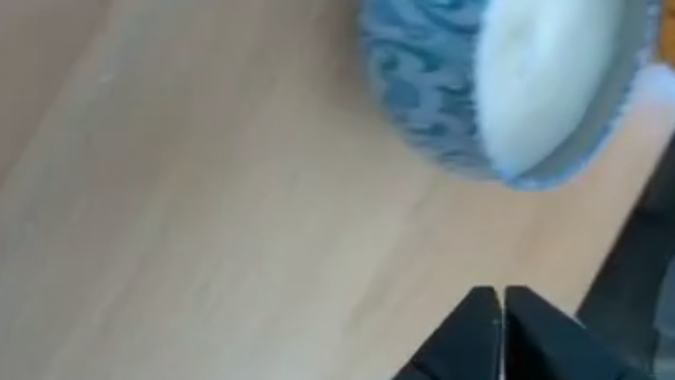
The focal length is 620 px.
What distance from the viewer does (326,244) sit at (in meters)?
0.138

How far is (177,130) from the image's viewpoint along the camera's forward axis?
10.9 centimetres

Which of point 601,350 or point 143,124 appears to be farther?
point 143,124

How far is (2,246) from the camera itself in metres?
0.100

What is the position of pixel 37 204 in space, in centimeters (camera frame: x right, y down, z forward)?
(-4.4, 0.2, 10.0)

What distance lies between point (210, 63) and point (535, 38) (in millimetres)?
63

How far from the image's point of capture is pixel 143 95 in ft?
0.340

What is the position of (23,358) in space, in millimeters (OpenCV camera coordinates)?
(-50, 27, 107)

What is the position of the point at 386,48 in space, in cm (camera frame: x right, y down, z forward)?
(0.9, -2.4, 10.6)

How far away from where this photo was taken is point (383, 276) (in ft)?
0.507

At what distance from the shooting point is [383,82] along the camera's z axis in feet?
0.360

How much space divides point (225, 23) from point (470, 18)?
41mm

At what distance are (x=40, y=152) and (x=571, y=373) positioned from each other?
8.2cm

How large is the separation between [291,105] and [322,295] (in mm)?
47

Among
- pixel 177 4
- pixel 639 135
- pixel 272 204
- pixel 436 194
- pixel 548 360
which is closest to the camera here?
pixel 548 360

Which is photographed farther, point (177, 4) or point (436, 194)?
point (436, 194)

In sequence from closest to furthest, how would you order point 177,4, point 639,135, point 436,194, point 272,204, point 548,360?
point 548,360, point 177,4, point 272,204, point 436,194, point 639,135

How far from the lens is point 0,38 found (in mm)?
224

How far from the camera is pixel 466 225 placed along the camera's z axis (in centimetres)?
16.9

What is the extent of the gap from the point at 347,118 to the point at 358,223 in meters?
0.026

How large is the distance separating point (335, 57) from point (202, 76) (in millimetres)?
27

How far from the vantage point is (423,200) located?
153mm

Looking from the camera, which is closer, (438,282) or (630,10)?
(630,10)
